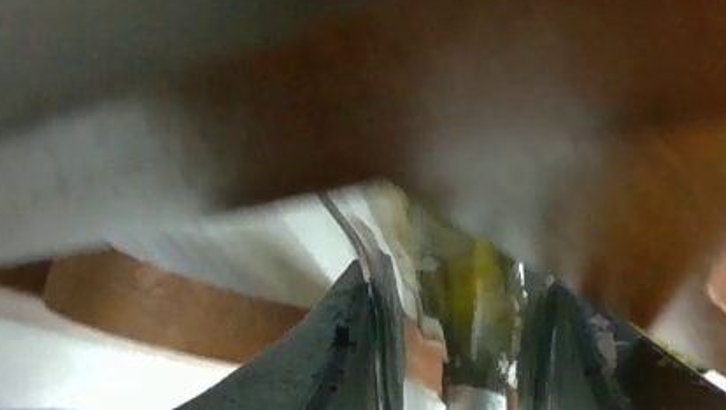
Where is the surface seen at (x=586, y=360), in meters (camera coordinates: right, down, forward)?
(0.028, 0.019, 0.093)

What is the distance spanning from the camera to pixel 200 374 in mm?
186

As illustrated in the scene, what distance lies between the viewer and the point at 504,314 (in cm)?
11.0

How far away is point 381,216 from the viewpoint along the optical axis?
0.112 meters

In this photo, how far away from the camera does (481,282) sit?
0.110m

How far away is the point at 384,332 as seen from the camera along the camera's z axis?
116 millimetres

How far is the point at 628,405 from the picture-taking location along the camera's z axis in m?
0.075

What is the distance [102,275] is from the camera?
0.471ft

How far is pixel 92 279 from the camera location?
0.468 feet

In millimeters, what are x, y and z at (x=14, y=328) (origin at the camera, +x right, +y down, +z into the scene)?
(-65, 23, 157)

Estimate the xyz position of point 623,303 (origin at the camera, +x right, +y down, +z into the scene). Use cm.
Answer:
(3.1, 1.2, 8.6)

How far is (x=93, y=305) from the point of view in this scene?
5.62 inches
